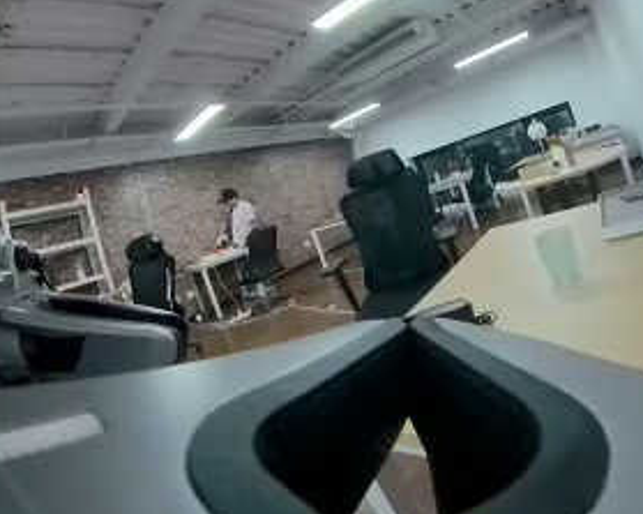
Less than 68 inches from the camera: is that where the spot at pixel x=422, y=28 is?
No.

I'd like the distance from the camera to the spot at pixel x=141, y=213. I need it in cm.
491.9 centimeters.

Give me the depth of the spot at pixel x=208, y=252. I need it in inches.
217.2 inches.

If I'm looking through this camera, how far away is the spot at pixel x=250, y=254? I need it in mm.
4569 millimeters.

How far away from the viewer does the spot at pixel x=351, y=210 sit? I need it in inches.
77.2 inches.

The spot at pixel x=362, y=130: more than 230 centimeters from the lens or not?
Yes.

